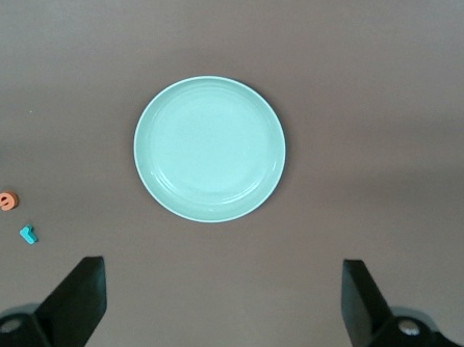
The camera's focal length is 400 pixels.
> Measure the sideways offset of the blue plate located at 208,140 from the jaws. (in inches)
Approximately 1.9 in left.
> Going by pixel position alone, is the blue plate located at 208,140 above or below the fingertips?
In the picture, the blue plate located at 208,140 is above the fingertips.
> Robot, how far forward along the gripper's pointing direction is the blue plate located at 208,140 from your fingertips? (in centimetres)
I'd say 38.2 cm.
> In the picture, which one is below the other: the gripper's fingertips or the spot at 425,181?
The gripper's fingertips appear below the spot at 425,181 in the picture.
